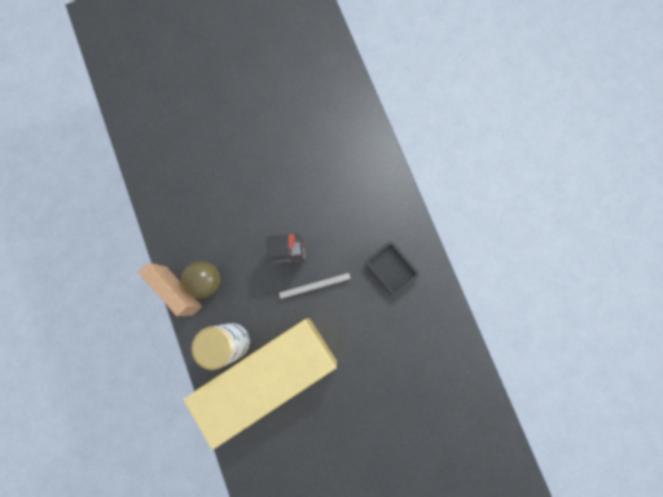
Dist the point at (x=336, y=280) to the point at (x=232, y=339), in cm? 21.4 centimeters.
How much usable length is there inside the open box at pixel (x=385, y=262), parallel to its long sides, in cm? 7.2 centimeters.
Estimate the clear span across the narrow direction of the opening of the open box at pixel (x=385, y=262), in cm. 5.2 centimeters.
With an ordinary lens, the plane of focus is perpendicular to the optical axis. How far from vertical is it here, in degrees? 82°.
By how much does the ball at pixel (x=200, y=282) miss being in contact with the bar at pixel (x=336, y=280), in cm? 11.0 centimeters.
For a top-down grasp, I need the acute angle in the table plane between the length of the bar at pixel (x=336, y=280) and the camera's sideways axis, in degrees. 16°.
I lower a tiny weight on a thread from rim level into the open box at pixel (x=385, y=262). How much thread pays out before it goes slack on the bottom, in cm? 1.9 centimeters.
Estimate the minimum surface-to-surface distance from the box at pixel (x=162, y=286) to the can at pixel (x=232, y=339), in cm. 5.4 centimeters.
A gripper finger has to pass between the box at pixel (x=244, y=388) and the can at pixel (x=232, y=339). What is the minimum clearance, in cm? 0.9 centimeters.
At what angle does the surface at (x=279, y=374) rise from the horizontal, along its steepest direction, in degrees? 0°.
